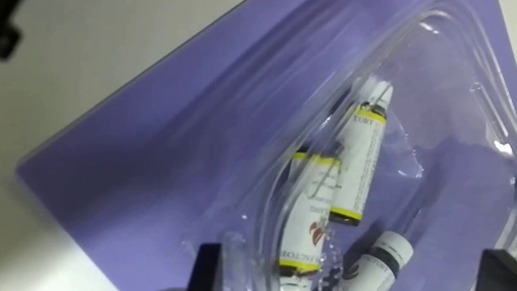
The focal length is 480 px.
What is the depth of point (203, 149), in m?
0.228
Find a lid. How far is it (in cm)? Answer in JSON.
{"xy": [392, 243], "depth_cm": 28.8}
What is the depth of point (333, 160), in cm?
24.5
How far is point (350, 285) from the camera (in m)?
0.270
